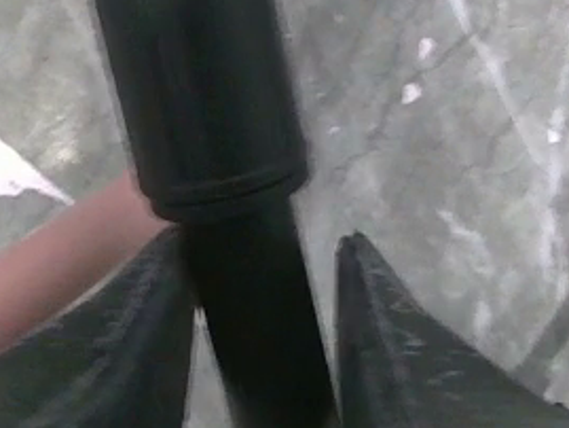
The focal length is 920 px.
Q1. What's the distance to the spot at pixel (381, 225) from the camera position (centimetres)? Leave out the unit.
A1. 21.1

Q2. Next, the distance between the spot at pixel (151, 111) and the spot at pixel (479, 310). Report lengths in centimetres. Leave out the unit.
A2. 12.2

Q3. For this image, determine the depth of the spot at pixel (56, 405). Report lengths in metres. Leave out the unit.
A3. 0.080

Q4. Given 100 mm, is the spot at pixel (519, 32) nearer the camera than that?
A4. Nope.

